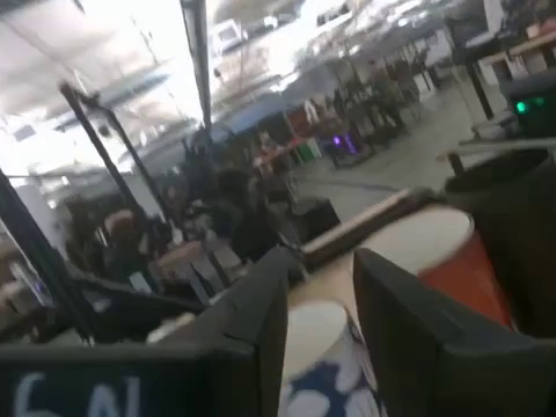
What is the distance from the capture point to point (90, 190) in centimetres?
385.6

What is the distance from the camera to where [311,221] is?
9.418 feet

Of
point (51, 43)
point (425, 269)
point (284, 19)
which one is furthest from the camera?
point (284, 19)

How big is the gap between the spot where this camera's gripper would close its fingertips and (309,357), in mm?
129

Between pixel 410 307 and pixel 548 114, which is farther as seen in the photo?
pixel 548 114

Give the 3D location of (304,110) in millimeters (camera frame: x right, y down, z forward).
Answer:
(306, -1142, 4389)

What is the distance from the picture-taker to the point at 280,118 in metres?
4.401

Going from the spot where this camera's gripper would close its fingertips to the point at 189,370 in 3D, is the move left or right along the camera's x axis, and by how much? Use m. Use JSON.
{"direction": "left", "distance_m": 0.021}

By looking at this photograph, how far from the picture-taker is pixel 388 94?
4282mm

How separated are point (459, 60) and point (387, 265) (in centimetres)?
442.6

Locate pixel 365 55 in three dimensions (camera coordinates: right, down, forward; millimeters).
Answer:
(993, -1741, 4234)

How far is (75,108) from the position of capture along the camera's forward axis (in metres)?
2.206

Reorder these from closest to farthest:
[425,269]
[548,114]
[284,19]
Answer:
[425,269] → [548,114] → [284,19]

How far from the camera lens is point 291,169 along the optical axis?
4521 millimetres

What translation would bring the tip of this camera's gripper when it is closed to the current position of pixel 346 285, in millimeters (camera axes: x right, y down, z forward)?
(105, 114, 534)

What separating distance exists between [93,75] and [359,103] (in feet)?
9.812

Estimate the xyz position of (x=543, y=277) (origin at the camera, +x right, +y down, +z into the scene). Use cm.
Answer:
(18.8, 4.9, 26.0)

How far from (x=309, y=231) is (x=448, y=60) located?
252.7 centimetres

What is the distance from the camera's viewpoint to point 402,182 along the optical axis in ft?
13.048

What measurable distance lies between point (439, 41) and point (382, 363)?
451.4 cm

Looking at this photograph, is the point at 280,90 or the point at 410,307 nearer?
the point at 410,307

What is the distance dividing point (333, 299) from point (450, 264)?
1.370 feet

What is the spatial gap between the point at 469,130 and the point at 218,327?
4.439m

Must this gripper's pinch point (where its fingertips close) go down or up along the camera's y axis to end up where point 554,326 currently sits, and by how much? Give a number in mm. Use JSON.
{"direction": "down", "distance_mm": 69}

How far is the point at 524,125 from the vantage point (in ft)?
10.483

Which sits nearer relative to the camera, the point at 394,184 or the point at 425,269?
the point at 425,269

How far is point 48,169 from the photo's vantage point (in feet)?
13.775
